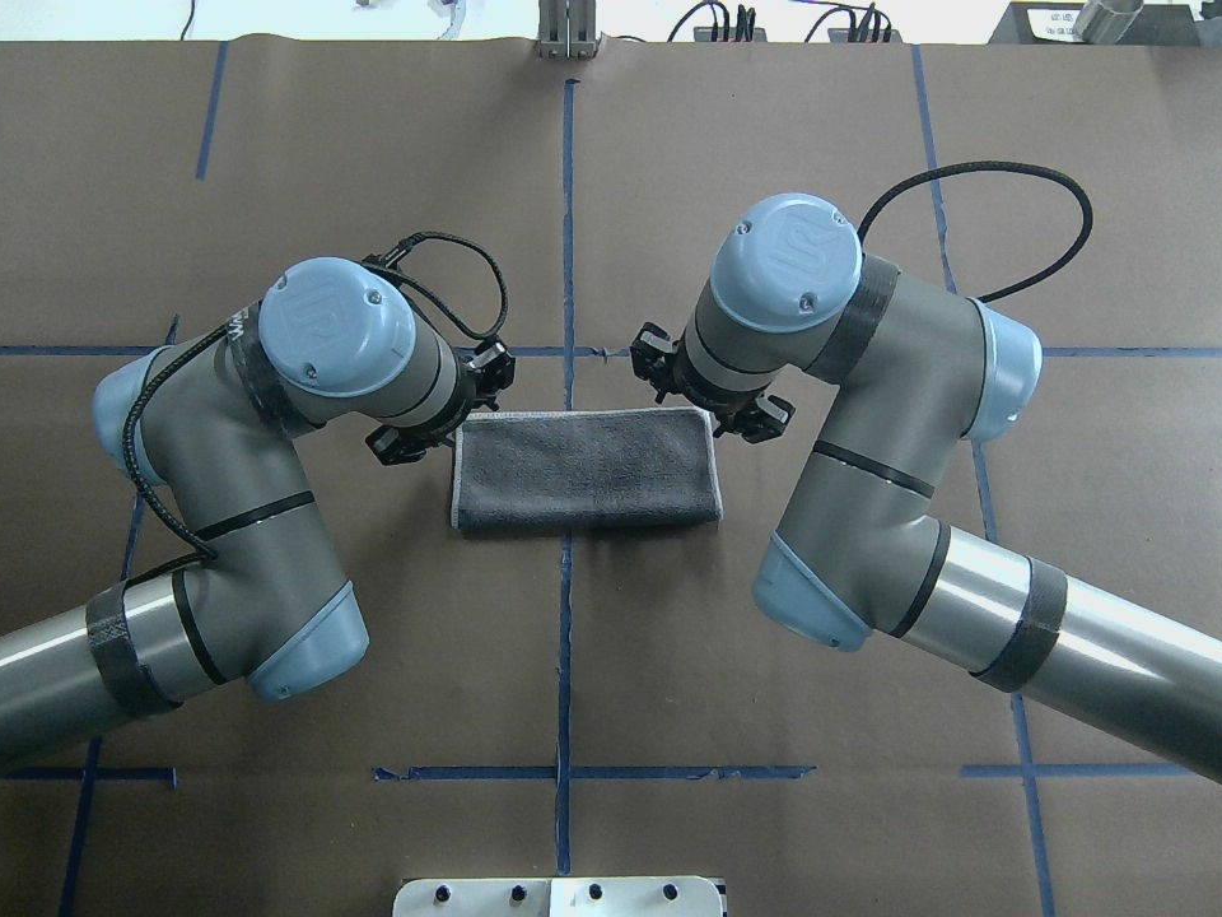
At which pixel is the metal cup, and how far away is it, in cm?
(1100, 22), 107.8 cm
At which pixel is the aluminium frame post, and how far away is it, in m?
(567, 28), 0.992 m
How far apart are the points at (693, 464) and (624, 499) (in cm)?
7.7
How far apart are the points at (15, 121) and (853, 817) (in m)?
1.11
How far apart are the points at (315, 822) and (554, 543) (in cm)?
30.9
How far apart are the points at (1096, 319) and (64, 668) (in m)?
0.95
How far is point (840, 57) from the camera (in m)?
1.03
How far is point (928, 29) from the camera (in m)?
1.19
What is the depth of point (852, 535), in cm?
51.1
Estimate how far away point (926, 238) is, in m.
0.94
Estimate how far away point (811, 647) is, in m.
0.79
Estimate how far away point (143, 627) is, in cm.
50.2
